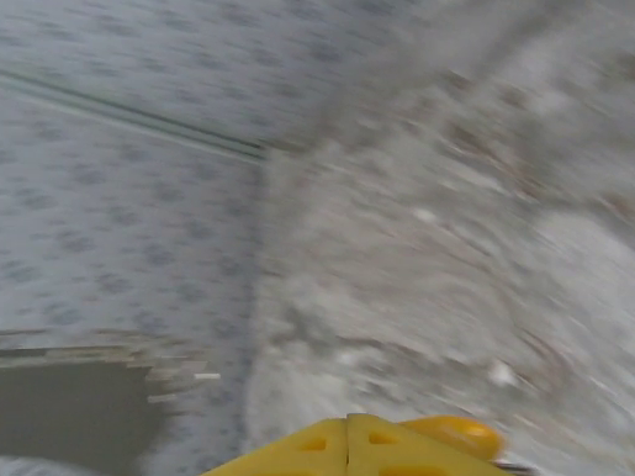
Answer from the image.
Prompt: Answer this for the image: the spot at pixel (385, 172) closer to the camera than the spot at pixel (259, 302)? Return a boolean.
Response: true

Prompt: Find the depth of the spot at pixel (238, 8). I need it in cm.
Response: 62.5cm

Prompt: depth of the spot at pixel (72, 48)
I need it in cm.
Response: 72.6cm

Prompt: For this photo, is the spot at pixel (518, 202) or the spot at pixel (393, 10) closer to the camera?
Response: the spot at pixel (518, 202)

Prompt: Would the spot at pixel (27, 15) be more than 160cm from the camera in this shot? Return a boolean.
Response: false

